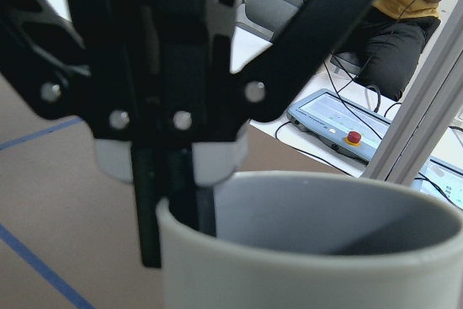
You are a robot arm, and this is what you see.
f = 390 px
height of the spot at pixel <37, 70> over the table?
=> 0.271 m
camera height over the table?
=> 0.328 m
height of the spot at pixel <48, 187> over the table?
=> 0.000 m
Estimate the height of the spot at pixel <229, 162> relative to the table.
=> 0.259 m
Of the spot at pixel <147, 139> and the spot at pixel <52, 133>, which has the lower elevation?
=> The spot at pixel <52, 133>
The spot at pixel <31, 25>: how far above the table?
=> 0.280 m
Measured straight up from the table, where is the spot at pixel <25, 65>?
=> 0.272 m
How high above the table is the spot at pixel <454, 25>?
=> 0.254 m
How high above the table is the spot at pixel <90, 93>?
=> 0.269 m
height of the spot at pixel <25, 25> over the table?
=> 0.280 m
